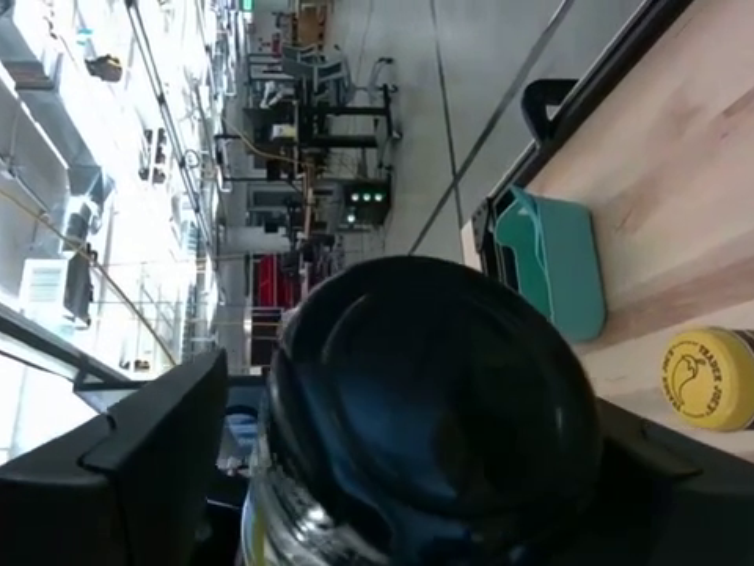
(1) Would you say the black lid @ (435, 392) is less than 0.1 meters from the gripper's fingertips? Yes or no?
Solution: Yes
